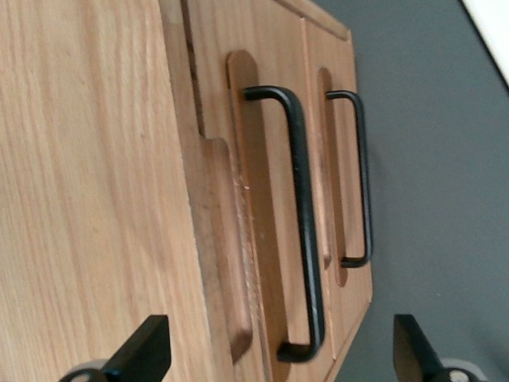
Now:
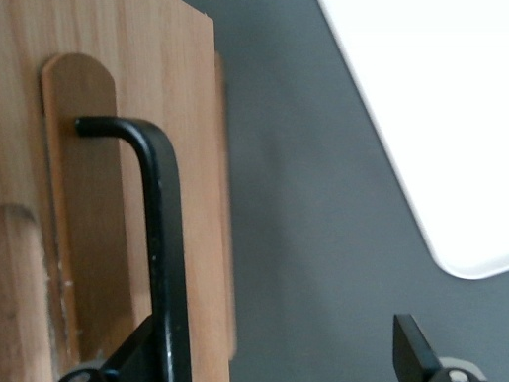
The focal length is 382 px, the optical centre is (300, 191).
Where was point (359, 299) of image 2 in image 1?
[493, 242]
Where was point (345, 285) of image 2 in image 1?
[479, 230]
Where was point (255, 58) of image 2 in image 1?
[386, 31]
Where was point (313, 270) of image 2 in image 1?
[448, 219]
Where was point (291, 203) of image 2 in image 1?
[424, 159]
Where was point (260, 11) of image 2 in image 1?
out of view
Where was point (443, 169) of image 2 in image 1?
out of view
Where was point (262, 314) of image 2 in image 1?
[398, 262]
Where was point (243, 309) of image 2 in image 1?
[380, 258]
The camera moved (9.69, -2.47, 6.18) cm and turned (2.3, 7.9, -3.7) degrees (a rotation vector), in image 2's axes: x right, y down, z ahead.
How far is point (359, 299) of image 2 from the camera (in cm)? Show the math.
In image 1: (493, 242)
Lens distortion: small
Corrected for the turn = (493, 242) rotated by (-2.3, -7.9, 3.7) degrees = (428, 265)
Parallax in x = 428 - 359 = 69 px
Pixels from centre = 428 - 300 = 128 px
Depth = (focal length * move right - pixels from centre * move ahead) / parallax = (382 * 9.69 - 128 * 6.18) / 69 = (3701.58 - 791.04) / 69 = 2910.54 / 69 = 42.2 cm
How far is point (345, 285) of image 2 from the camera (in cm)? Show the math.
In image 1: (479, 230)
Lens distortion: small
Corrected for the turn = (479, 230) rotated by (-2.3, -7.9, 3.7) degrees = (416, 252)
Parallax in x = 416 - 345 = 71 px
Pixels from centre = 416 - 300 = 116 px
Depth = (focal length * move right - pixels from centre * move ahead) / parallax = (382 * 9.69 - 116 * 6.18) / 71 = (3701.58 - 716.88) / 71 = 2984.7 / 71 = 42.0 cm
